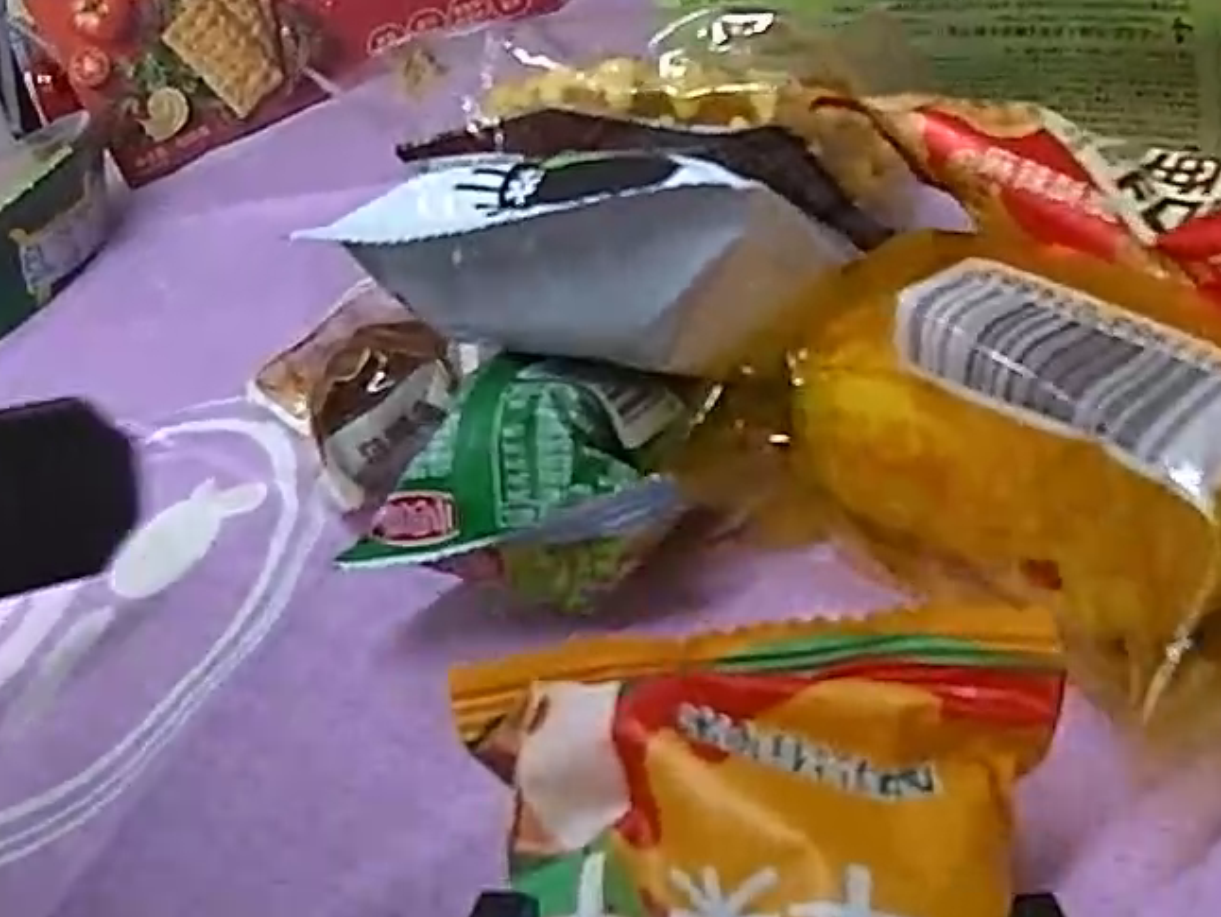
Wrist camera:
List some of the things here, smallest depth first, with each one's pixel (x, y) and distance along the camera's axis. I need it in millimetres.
1. green candy wrapper: [541, 481], 171 mm
2. yellow snack package: [707, 69], 175 mm
3. brown snack package: [369, 382], 216 mm

